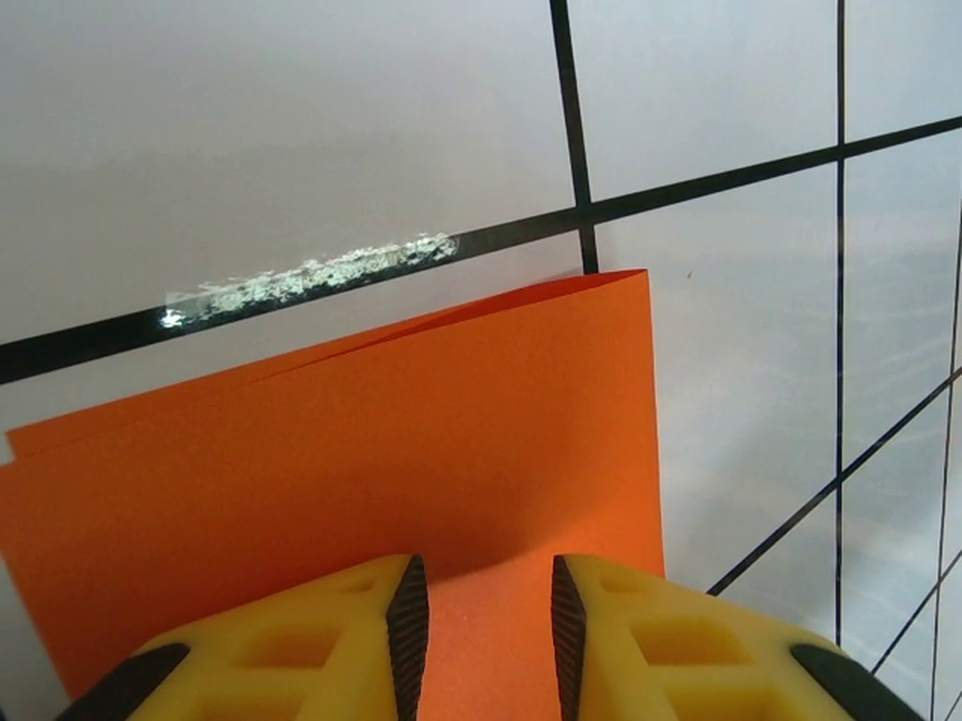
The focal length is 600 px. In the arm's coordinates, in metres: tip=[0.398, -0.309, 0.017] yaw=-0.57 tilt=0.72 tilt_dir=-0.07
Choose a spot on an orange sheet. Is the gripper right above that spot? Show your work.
Orange sheet: at (475, 436)
Spot straight below the gripper: (475, 572)
Offset right in the picture ≈ -0.001 m
Offset up in the picture ≈ 0.023 m
Picture right, in the arm's axes = (cos(yaw), sin(yaw)) = (cos(-0.57), sin(-0.57)) = (0.842, -0.540)
Picture up, in the arm's axes = (-sin(yaw), cos(yaw)) = (0.540, 0.842)
Move = offset right * picture right + offset up * picture up = -0.001 * (0.842, -0.540) + 0.023 * (0.540, 0.842) = (0.012, 0.020) m
Target = tip + move = (0.398, -0.309) + (0.012, 0.020) = (0.410, -0.289) m
Distance to move = sqrt(0.012^2 + 0.020^2) = 0.023 m
Lined up (within 0.02 m)? 0.023 >= 0.02, so no
